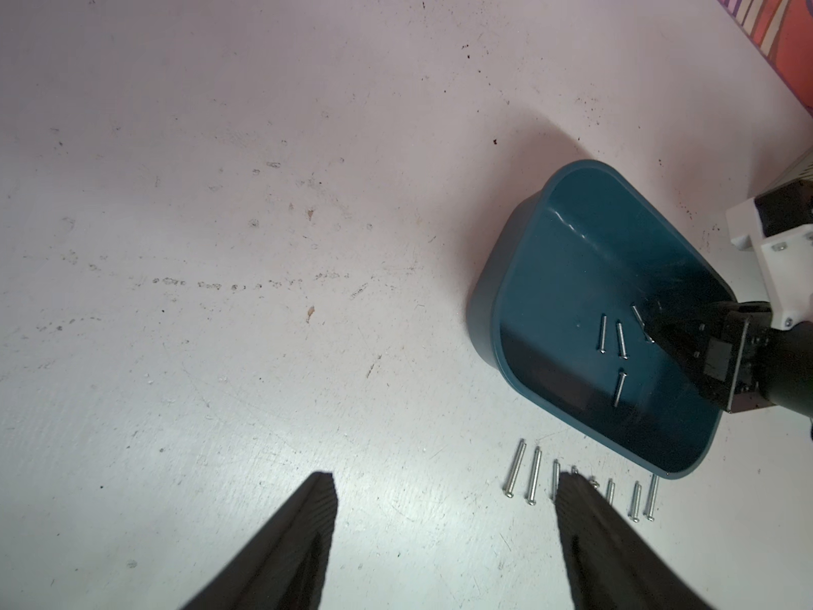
| the screw seen at [518, 458] offset left or right of the jaws | Right: 65 millimeters. |
| the screw seen at [518, 458] forward distance from tips along the approach axis | 141 millimeters. |
